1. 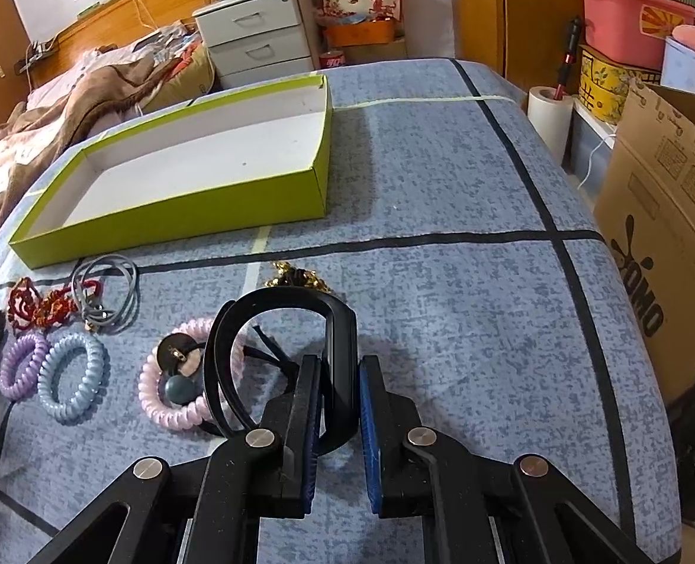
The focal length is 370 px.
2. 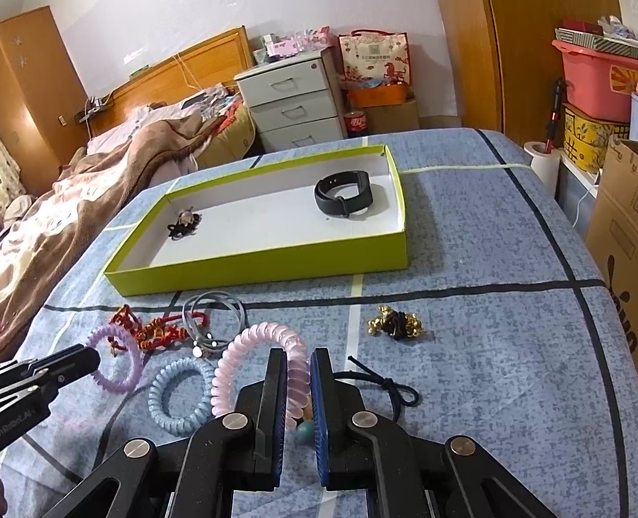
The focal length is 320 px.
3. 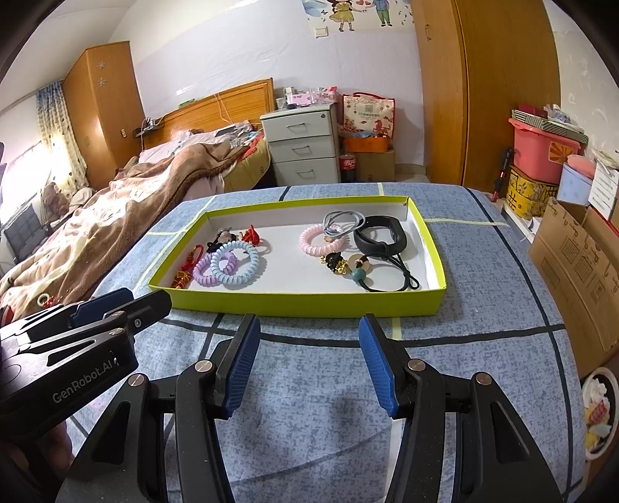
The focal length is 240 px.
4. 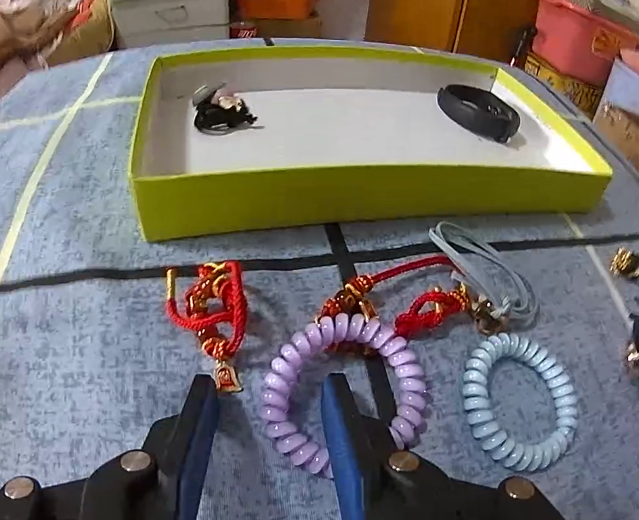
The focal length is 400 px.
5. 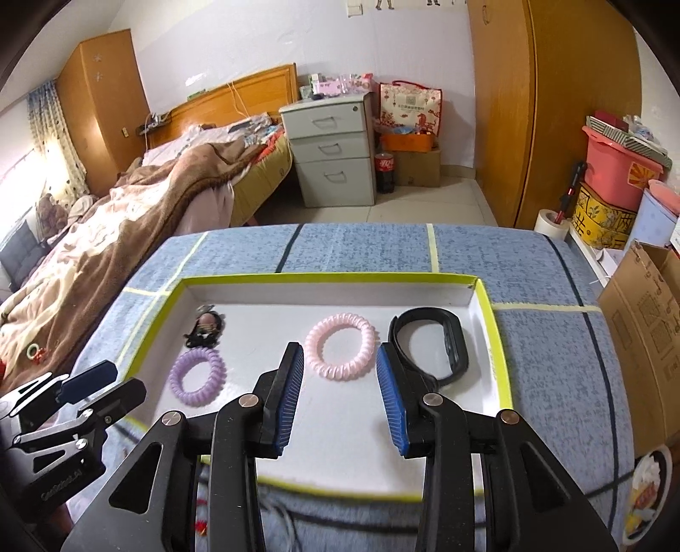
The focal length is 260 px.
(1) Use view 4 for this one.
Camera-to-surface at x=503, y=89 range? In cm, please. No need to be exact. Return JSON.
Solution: {"value_cm": 29}
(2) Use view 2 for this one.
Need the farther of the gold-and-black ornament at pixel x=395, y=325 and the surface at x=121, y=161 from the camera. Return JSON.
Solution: {"value": "surface at x=121, y=161"}
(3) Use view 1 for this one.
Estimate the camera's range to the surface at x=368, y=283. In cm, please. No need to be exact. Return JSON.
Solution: {"value_cm": 16}
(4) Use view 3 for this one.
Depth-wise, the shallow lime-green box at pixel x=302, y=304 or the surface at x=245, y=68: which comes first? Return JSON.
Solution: {"value": "shallow lime-green box at pixel x=302, y=304"}
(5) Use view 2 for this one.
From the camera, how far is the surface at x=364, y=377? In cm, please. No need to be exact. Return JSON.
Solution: {"value_cm": 16}
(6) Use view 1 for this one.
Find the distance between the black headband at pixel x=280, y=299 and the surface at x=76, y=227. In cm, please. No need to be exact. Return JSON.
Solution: {"value_cm": 17}
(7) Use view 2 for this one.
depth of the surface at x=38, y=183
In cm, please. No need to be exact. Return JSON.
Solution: {"value_cm": 176}
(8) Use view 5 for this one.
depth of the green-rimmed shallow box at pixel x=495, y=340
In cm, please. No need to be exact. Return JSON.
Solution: {"value_cm": 14}
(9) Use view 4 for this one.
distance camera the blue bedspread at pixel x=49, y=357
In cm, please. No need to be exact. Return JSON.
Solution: {"value_cm": 11}
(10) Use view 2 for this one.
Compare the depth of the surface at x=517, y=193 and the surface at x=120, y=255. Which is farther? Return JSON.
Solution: {"value": "surface at x=120, y=255"}
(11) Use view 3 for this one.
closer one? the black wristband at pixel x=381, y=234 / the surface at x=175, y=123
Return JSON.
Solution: {"value": "black wristband at pixel x=381, y=234"}
